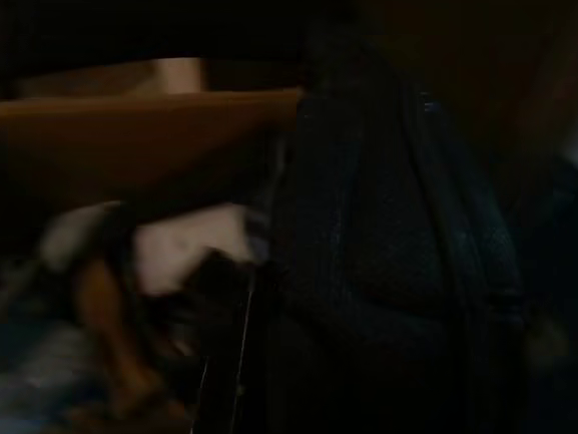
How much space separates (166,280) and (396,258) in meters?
0.240

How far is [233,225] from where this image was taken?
288mm

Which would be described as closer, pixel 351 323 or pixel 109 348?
pixel 351 323

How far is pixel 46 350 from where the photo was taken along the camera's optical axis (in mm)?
295

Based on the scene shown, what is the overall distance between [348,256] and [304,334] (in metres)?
0.016

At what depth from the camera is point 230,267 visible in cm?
25.3

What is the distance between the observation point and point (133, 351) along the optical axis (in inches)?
11.06

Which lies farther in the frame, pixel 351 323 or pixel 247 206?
pixel 247 206

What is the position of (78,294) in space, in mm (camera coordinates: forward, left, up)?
(336, 171, -63)

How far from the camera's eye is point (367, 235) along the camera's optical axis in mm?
73

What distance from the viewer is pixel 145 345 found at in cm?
27.9

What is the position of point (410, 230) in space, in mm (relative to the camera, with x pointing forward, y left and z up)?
(70, -21, -2)

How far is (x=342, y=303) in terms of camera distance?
0.069 m

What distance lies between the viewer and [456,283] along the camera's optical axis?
0.215ft

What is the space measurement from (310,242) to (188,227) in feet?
0.783

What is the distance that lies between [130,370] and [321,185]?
0.247 metres

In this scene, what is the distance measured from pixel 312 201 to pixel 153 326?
0.240 meters

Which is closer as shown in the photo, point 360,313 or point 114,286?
point 360,313

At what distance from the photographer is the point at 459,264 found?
6.6 centimetres

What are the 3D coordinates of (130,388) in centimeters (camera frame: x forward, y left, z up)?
(26.6, 10.2, -11.0)
